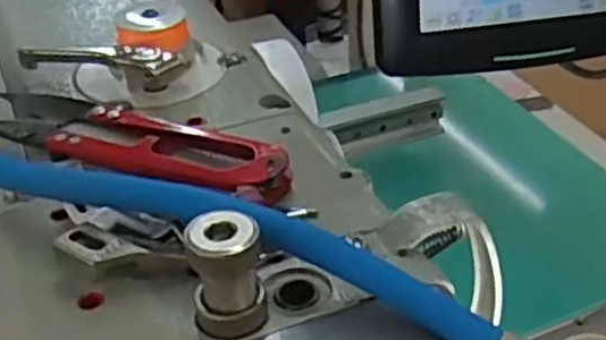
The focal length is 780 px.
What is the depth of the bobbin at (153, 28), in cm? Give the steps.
Endpoints: (115, 28), (189, 28)
Physical size: about 2.6 cm
Size in pixels = 189 - 115 = 74 px
Depth = focal length * physical size / size in pixels = 780 * 2.6 / 74 = 27.4 cm
